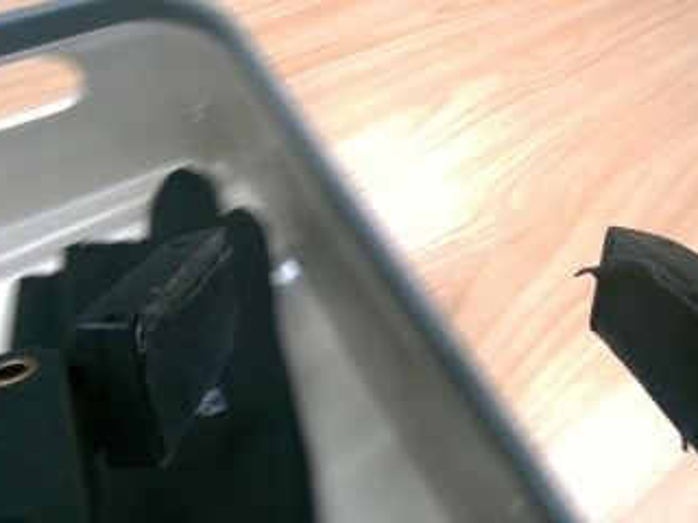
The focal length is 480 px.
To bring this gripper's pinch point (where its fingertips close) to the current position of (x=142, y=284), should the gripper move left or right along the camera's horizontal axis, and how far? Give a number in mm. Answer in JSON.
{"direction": "left", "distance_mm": 52}

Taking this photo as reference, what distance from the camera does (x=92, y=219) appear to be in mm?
235

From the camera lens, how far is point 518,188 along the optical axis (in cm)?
25.9

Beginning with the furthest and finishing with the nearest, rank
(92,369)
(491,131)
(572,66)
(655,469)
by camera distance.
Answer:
(572,66)
(491,131)
(655,469)
(92,369)

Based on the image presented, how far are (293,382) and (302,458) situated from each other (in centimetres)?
3.2

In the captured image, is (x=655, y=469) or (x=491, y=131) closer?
(x=655, y=469)

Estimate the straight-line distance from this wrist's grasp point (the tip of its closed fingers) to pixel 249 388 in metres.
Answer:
0.12

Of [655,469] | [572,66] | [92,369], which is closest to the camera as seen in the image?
[92,369]

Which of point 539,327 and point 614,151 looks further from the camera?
point 614,151

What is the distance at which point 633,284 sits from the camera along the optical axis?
0.281ft

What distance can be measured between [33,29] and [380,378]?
0.18 metres

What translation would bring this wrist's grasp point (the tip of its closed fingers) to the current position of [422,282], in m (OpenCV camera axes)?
(0.018, 0.008, 0.120)

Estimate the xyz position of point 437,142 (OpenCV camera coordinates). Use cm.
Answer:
(5.1, -6.8, 26.9)

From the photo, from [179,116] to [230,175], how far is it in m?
0.04

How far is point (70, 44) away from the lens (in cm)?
17.6

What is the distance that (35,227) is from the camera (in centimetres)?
23.0

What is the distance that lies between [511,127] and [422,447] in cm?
19.3

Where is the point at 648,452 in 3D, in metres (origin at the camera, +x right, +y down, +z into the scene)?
(0.135, 0.086, 0.203)

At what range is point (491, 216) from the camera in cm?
25.0

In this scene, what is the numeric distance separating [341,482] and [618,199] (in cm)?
21.2

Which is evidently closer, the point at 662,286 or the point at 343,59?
the point at 662,286

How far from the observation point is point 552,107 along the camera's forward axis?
288mm

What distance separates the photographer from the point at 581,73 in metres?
0.30

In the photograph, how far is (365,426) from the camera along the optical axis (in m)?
0.20

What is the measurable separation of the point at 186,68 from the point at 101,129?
47 mm

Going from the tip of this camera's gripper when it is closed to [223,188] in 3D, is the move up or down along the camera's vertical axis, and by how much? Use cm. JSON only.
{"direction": "up", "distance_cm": 4.0}

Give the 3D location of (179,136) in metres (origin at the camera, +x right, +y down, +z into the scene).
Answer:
(-0.081, -0.061, 0.236)
